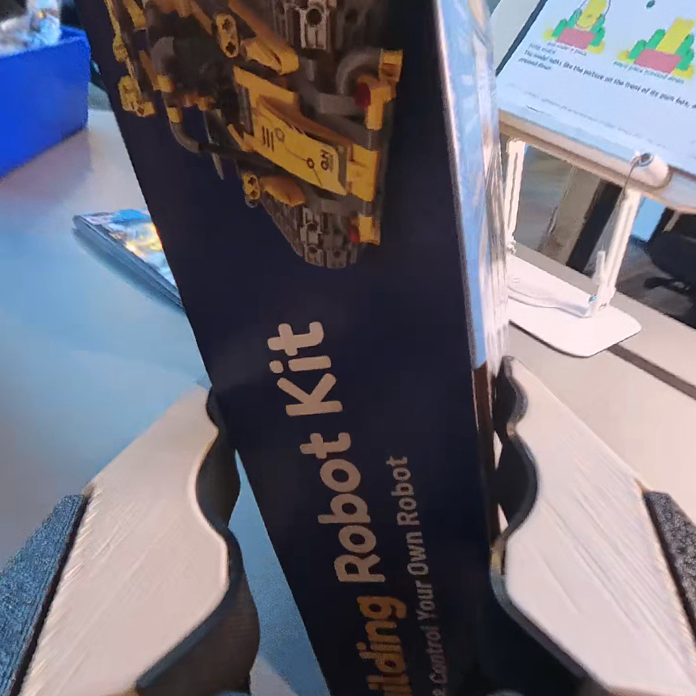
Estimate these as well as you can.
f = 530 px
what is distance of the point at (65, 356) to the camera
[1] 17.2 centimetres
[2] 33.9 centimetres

[2]

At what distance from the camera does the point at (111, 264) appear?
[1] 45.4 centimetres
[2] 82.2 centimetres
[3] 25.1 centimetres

[1]

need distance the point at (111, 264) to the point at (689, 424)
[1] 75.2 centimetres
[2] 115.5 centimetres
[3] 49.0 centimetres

[3]

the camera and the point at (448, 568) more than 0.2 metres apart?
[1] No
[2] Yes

[1]

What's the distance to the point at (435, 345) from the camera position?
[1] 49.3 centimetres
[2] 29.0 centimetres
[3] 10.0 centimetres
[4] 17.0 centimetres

[3]

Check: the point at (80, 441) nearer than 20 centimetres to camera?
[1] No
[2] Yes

[1]

